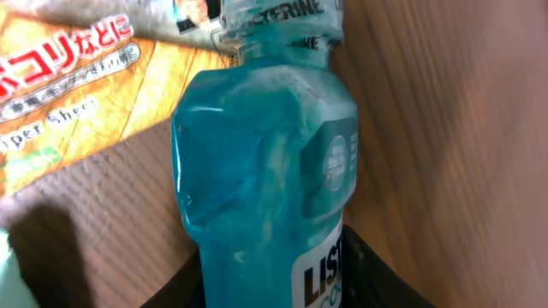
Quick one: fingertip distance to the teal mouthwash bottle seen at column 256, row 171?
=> 47 mm.
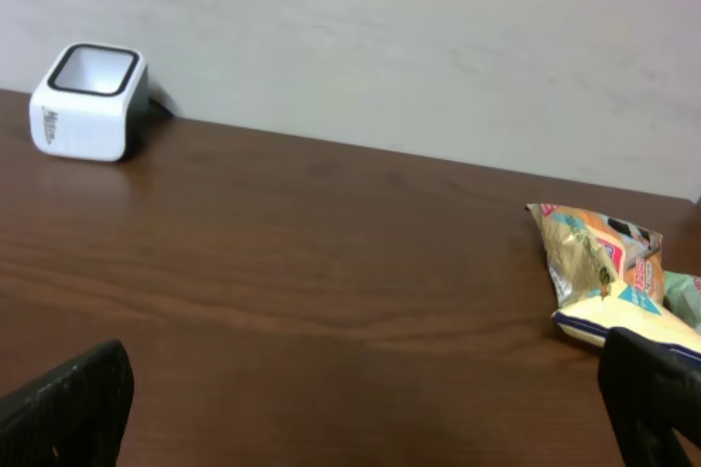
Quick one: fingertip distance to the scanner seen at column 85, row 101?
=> 444 mm.
